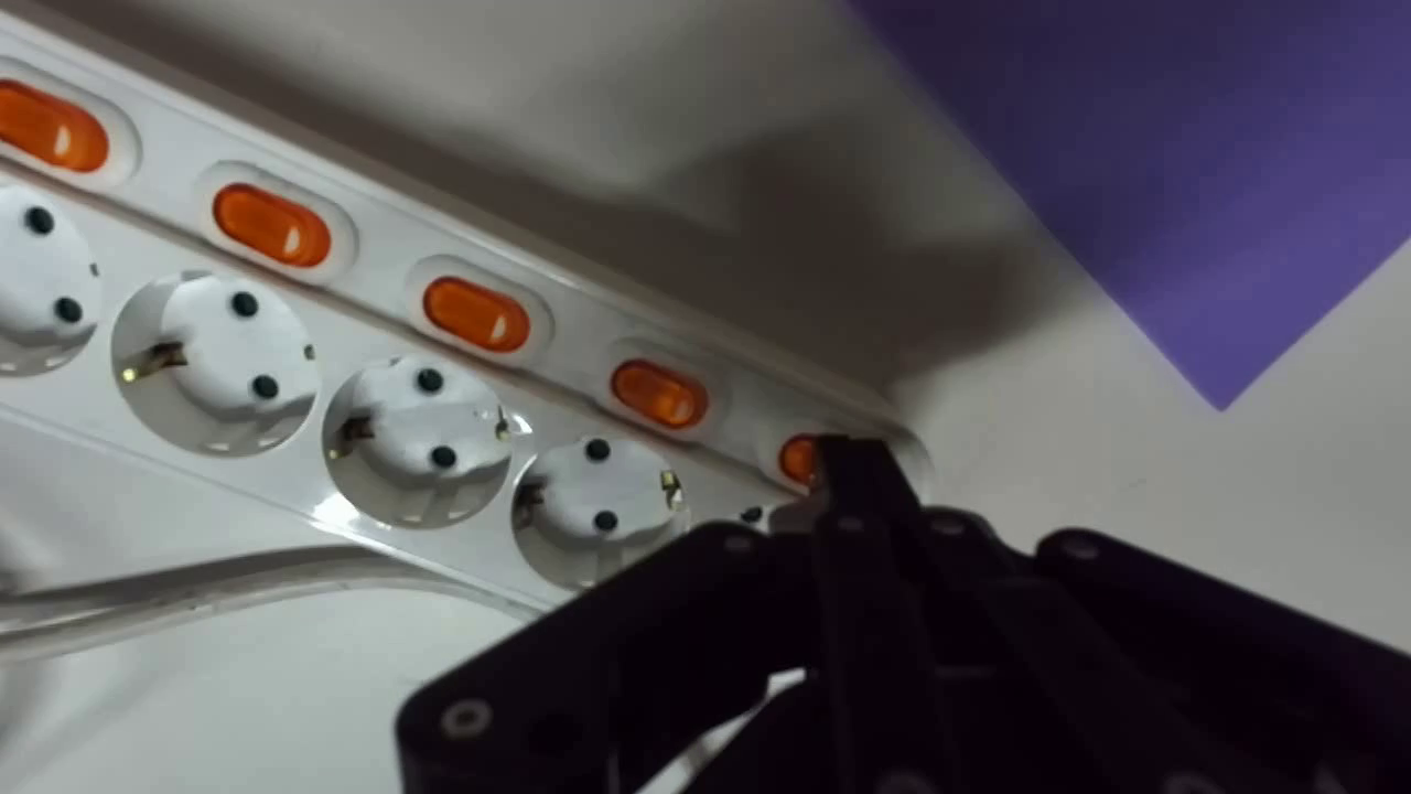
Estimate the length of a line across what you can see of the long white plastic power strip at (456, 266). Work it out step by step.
Physical size ≈ 2.7 cm
Endpoints: (425, 336), (480, 215)
Size in pixels = √((480 - 425)² + (336 - 215)²) = 133 px
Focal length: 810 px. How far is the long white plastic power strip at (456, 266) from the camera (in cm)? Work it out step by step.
Depth = focal length · physical size / size in pixels = 810 · 2.7 / 133 = 16.4 cm
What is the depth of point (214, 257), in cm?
15.7
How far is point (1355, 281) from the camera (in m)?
0.220
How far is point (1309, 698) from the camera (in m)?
0.096
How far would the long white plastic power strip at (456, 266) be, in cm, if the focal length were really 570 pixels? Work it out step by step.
Depth = focal length · physical size / size in pixels = 570 · 2.7 / 133 = 11.6 cm
